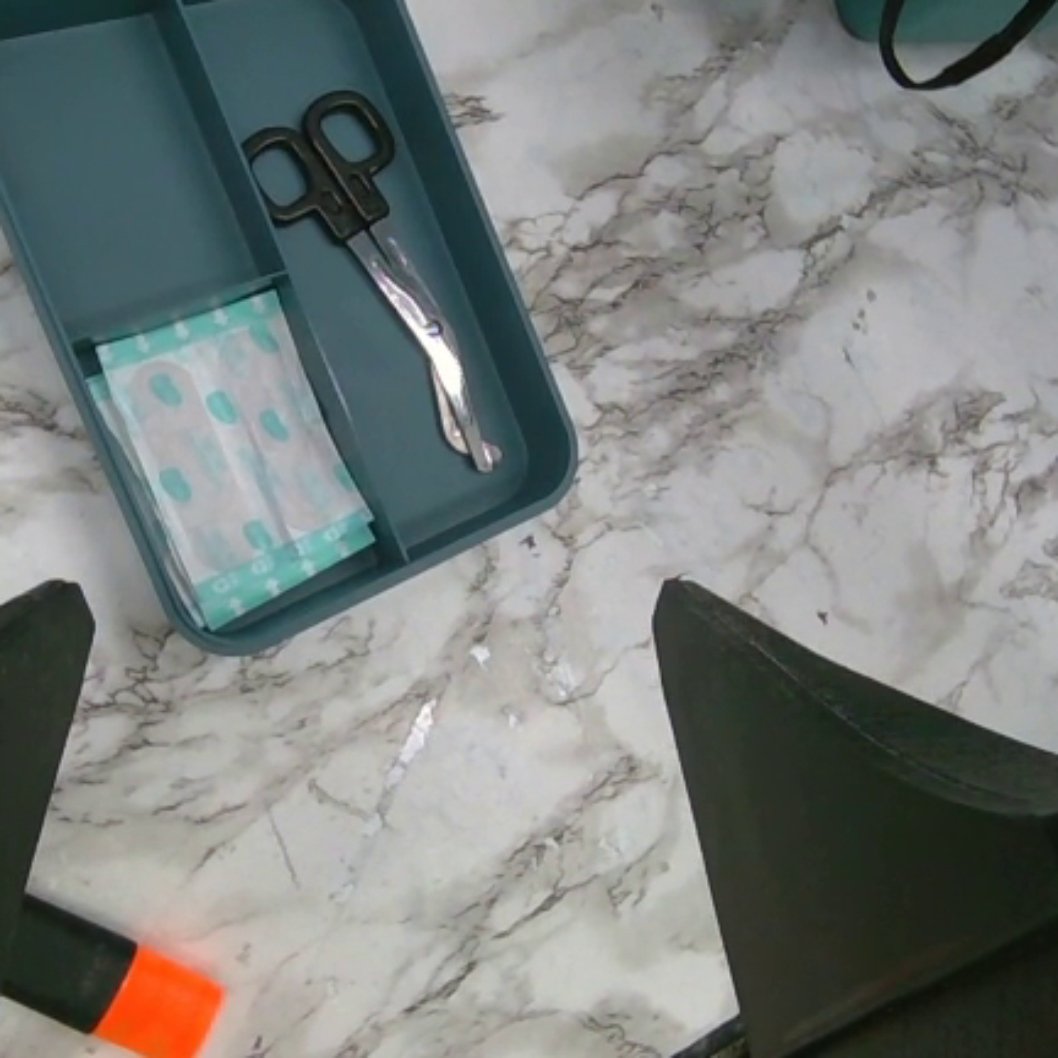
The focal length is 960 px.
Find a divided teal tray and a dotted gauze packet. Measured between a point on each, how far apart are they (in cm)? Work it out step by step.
Divided teal tray: at (108, 84), depth ≈ 31.9 cm
Dotted gauze packet: at (263, 508), depth ≈ 31.9 cm
Gap across the image ≈ 15.1 cm
Depth gap = 31.9 - 31.9 = 0.0 cm
Straight-line distance = √(gap across the image² + depth gap²) = √(15.1² + 0.0²) = 15.1 cm
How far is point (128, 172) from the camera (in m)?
0.319
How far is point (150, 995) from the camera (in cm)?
28.4
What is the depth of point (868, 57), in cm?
47.4
